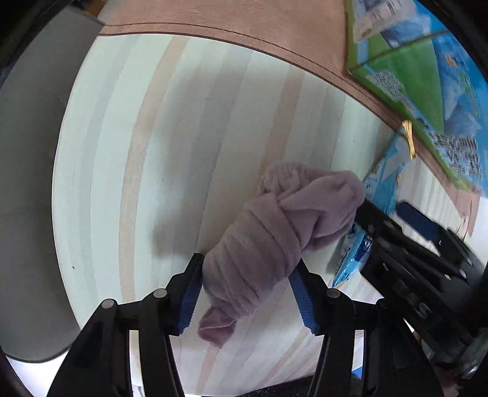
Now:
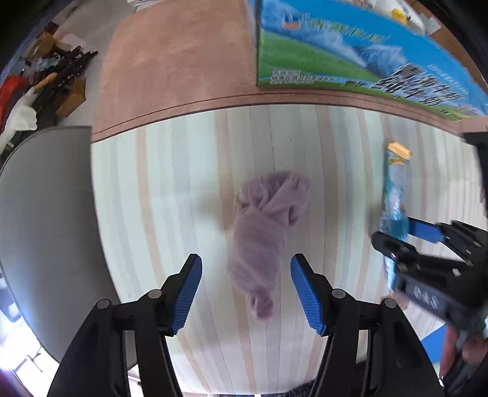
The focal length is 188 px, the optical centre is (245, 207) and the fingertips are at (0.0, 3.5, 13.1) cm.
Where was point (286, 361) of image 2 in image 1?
[247, 370]
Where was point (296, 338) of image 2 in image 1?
[270, 350]
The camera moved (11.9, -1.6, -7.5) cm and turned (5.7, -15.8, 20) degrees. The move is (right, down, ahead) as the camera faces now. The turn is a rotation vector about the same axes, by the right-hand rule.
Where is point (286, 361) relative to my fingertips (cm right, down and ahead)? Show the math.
Match in image 1: (247, 370)
Lens distortion: too large to triangulate
Depth ~ 22.8 cm
Right of the camera ~ 6.8 cm
Down from the camera ~ 25.7 cm
Offset = (right, down, depth) - fingertips = (6.8, 25.7, 22.8) - (0.0, 3.5, 13.1) = (6.8, 22.2, 9.7) cm
Between the fingers? no
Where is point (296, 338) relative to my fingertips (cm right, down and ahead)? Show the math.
Match in image 1: (270, 350)
Lens distortion: too large to triangulate
Depth ~ 21.7 cm
Right of the camera ~ 7.5 cm
Down from the camera ~ 19.2 cm
Offset = (right, down, depth) - fingertips = (7.5, 19.2, 21.7) - (0.0, 3.5, 13.1) = (7.5, 15.7, 8.6) cm
Between the fingers? no
